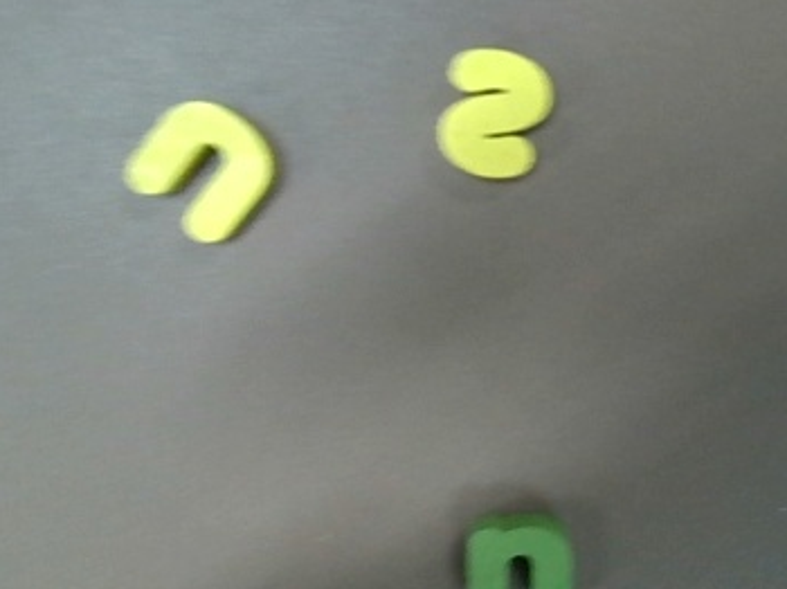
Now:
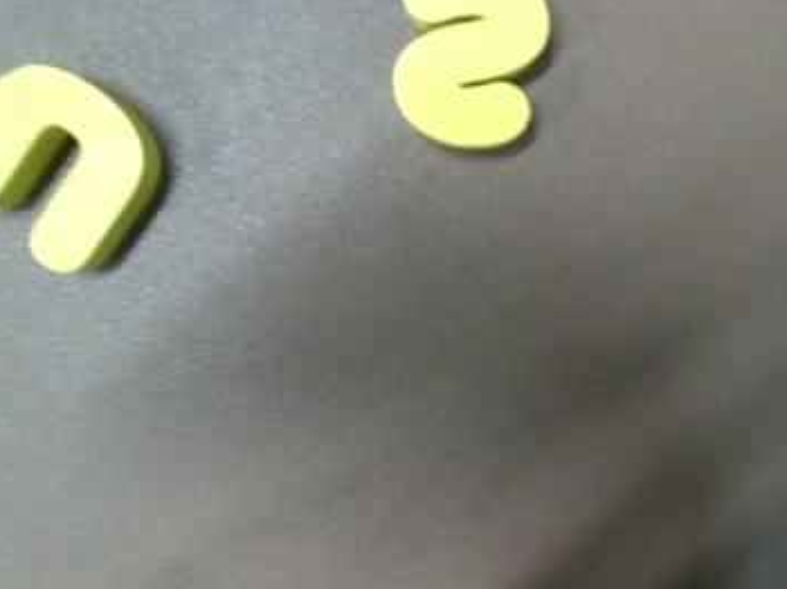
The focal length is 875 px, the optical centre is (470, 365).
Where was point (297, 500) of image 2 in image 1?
[352, 408]
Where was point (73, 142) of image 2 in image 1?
[215, 152]
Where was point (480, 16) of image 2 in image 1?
[503, 90]
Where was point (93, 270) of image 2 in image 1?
[226, 242]
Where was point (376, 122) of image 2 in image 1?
[427, 151]
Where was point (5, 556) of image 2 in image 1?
[147, 434]
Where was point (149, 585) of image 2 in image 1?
[245, 460]
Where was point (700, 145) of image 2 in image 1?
[647, 184]
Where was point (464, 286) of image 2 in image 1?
[477, 270]
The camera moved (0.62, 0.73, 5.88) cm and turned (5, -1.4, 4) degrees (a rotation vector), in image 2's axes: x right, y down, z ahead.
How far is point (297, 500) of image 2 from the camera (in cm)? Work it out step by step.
Match in image 1: (352, 408)
Lens distortion: small
Without the rotation = (352, 408) rotated by (-5, 1.4, -4) degrees = (379, 492)
Disparity in x = 379 − 297 = 82 px
Pixels from centre = 379 − 470 = -91 px
Depth = (focal length × move right − pixels from centre × move ahead) / disparity = (875 × 0.62 − (-91) × 5.88) / 82 = (542.5 − (-535.08)) / 82 = 1077.58 / 82 = 13.1 cm
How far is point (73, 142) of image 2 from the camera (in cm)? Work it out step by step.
Match in image 1: (215, 152)
Lens distortion: small
Without the rotation = (215, 152) rotated by (-5, 1.4, -4) degrees = (231, 250)
Disparity in x = 231 − 73 = 158 px
Pixels from centre = 231 − 470 = -239 px
Depth = (focal length × move right − pixels from centre × move ahead) / disparity = (875 × 0.62 − (-239) × 5.88) / 158 = (542.5 − (-1405.32)) / 158 = 1947.82 / 158 = 12.3 cm
